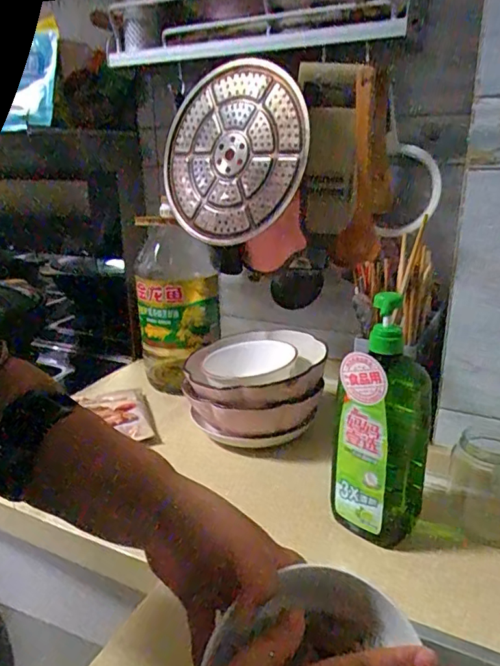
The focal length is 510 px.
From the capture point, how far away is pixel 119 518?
374 millimetres

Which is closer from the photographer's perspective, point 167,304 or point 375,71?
point 375,71

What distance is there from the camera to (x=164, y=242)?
0.876m

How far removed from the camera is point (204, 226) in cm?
80.5

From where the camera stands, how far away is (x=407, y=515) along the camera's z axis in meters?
0.592

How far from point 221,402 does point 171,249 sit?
338mm

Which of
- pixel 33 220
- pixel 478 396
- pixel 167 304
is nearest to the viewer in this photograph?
pixel 478 396

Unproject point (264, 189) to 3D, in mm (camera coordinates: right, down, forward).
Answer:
(21, -207, 736)

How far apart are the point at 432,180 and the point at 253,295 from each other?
14.64 inches

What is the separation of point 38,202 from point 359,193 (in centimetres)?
75.0

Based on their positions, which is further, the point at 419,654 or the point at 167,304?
the point at 167,304

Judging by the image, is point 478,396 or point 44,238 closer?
point 478,396

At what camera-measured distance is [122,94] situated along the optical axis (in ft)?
3.114

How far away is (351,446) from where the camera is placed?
55.9 centimetres

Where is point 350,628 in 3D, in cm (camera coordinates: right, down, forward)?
(6.6, 19.1, 33.1)

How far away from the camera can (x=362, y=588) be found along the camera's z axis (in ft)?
1.100

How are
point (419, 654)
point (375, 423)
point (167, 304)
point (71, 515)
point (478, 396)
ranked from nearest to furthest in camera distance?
point (419, 654) < point (71, 515) < point (375, 423) < point (478, 396) < point (167, 304)

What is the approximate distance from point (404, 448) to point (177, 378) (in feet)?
1.492

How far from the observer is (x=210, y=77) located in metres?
0.773

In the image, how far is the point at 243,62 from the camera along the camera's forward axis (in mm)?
721

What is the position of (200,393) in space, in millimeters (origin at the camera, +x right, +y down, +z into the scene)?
(-70, 86, 726)

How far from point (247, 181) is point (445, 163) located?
293 millimetres

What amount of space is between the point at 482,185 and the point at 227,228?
0.355 metres
